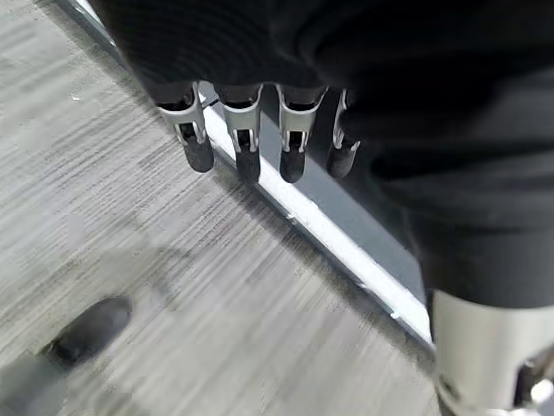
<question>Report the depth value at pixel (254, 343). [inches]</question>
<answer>It's roughly 18.7 inches from the lens.</answer>
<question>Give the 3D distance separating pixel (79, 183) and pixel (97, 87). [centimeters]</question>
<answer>They're about 17.1 centimeters apart.</answer>
